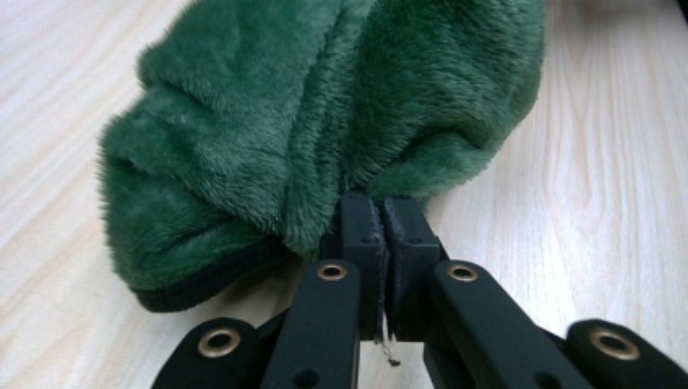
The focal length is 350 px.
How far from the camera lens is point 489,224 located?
0.467 feet

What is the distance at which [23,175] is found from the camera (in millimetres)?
164

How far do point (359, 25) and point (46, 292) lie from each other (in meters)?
0.146

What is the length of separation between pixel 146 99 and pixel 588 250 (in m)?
0.160

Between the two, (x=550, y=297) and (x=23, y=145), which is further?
(x=23, y=145)

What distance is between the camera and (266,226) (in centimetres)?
9.2

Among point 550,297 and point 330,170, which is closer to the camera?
point 330,170

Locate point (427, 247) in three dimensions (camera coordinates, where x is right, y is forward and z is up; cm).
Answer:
(1.8, 7.7, -1.1)

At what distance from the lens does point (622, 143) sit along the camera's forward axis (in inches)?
6.55

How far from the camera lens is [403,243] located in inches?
3.05

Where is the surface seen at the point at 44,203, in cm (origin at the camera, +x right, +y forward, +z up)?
(-13.2, 15.4, -0.4)

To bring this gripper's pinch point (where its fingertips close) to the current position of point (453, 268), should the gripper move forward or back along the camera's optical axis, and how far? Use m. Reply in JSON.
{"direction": "back", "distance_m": 0.041}

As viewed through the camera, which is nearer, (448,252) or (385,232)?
(385,232)

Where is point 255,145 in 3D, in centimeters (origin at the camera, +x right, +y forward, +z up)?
(-2.8, 11.0, 1.6)

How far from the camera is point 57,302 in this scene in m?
0.128

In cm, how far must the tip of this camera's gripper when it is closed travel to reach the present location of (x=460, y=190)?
5.7

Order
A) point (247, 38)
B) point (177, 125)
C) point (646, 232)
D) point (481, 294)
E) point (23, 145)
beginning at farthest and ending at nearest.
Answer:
point (23, 145) → point (646, 232) → point (247, 38) → point (177, 125) → point (481, 294)

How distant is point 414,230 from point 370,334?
0.026 meters

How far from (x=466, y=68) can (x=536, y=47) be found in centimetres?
1.8

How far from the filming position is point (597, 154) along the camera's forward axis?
0.532ft

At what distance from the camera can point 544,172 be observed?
157 mm

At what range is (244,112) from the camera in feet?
0.365

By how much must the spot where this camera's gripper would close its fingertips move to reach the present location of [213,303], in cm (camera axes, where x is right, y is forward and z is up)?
(-5.7, 1.3, -3.2)

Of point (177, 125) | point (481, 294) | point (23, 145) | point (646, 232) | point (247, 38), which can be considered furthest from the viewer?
point (23, 145)

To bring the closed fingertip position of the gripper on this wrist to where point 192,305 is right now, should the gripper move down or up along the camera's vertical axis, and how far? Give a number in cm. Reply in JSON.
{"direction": "down", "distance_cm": 2.2}
